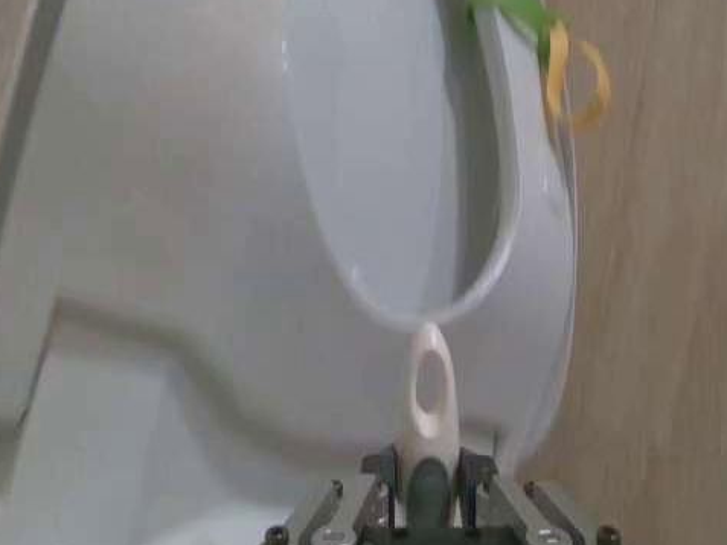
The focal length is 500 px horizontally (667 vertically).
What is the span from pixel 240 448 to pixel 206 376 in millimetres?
41

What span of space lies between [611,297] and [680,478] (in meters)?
0.219

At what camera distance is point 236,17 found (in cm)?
23.5

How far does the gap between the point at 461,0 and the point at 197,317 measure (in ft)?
1.104

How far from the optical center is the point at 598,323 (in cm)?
73.1

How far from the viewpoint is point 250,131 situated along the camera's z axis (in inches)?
9.35

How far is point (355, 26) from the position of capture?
38.1cm

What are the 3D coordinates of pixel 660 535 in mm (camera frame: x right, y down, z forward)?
(384, 255, 592)

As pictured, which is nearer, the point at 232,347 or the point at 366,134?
the point at 232,347

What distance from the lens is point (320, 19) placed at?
0.354 m

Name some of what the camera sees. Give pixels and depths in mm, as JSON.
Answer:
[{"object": "lid", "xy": [191, 172], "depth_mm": 224}]

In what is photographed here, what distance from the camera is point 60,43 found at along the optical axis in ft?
0.639

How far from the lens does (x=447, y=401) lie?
0.199 metres

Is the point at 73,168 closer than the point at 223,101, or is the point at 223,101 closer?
the point at 73,168

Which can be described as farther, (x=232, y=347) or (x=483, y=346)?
(x=483, y=346)

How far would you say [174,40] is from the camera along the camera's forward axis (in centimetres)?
21.8

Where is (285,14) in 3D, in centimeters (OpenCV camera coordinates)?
(-3.8, -9.4, 25.2)

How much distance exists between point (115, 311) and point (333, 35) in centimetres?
21.4
